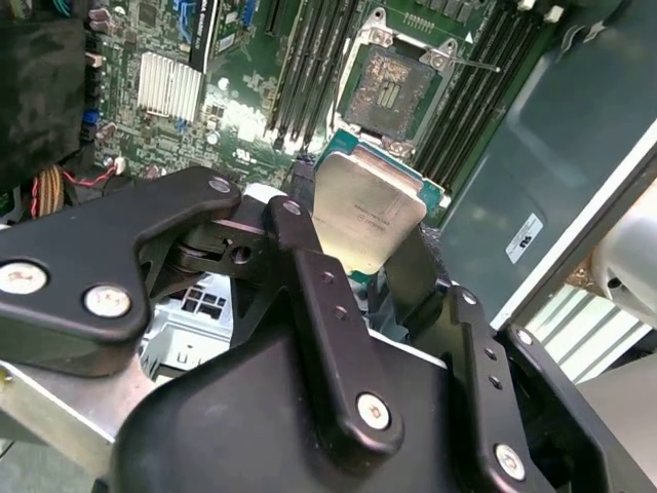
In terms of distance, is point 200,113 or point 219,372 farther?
point 200,113

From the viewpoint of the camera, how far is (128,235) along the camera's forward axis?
75mm

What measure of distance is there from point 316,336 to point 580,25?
0.29 meters

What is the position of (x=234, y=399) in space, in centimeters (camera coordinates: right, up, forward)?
(-1.4, -2.3, 6.0)

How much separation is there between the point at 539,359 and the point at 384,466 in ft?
0.21

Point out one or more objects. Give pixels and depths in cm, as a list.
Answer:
- motherboard (230,117): 32.5 cm
- cpu (366,201): 14.4 cm

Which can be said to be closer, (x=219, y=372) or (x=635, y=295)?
(x=219, y=372)

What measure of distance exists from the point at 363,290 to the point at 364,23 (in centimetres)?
25.6

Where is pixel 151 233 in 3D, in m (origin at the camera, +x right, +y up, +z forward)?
(-0.034, 0.002, 0.079)

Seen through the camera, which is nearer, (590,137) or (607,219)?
(607,219)

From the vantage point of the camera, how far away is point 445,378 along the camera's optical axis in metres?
0.09

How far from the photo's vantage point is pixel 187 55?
11.79 inches

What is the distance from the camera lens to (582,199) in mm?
208

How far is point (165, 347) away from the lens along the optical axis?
1.161 feet

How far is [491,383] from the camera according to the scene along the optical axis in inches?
3.29

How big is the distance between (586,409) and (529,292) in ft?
0.44

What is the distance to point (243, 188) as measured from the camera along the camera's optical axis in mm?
361

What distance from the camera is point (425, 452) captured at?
0.07 meters
